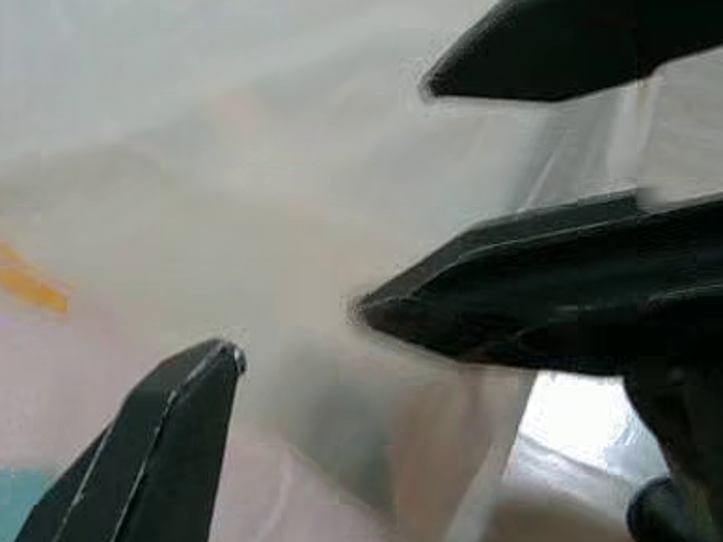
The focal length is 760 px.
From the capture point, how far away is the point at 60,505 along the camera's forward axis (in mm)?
77

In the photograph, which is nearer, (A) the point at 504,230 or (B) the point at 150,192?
(A) the point at 504,230

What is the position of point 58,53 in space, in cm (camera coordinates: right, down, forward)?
(-11.1, -8.0, 28.2)

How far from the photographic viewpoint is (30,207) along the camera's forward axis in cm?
24.9

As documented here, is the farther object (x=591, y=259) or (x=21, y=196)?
(x=21, y=196)

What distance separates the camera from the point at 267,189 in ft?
0.81

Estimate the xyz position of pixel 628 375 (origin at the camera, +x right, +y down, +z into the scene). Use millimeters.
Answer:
(39, 15, 108)

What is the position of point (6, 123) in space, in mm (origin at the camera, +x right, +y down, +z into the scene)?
(-122, -51, 267)

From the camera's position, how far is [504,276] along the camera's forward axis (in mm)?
112

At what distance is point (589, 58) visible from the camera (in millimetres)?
165

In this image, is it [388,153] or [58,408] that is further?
[388,153]

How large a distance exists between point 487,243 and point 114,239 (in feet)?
0.51

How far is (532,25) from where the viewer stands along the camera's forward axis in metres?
0.16

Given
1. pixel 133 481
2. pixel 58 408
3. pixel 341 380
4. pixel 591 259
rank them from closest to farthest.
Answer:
pixel 133 481 → pixel 591 259 → pixel 58 408 → pixel 341 380

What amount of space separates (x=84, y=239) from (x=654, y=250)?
7.39 inches

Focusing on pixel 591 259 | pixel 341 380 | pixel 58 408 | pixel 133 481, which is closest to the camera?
pixel 133 481

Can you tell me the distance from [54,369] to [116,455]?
8.3cm

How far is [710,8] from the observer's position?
0.15 m

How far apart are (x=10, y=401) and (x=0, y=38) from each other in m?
0.20

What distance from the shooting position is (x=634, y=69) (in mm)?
164

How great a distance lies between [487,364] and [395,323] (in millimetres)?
18

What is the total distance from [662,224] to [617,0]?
0.07m

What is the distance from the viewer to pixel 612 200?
108mm
